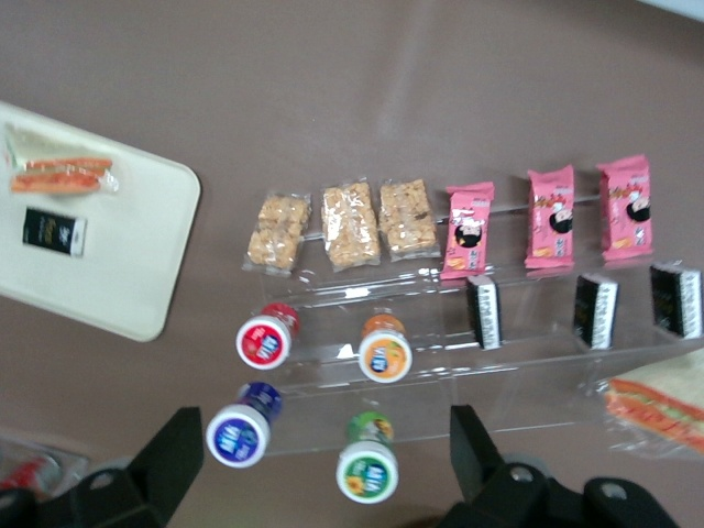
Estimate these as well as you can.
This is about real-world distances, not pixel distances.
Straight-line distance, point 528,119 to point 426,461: 20.2 inches.
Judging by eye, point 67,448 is 25.9 inches from the camera.
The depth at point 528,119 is 22.2 inches.
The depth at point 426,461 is 25.0 inches.
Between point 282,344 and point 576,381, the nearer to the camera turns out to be point 282,344.
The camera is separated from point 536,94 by 22.0 inches.
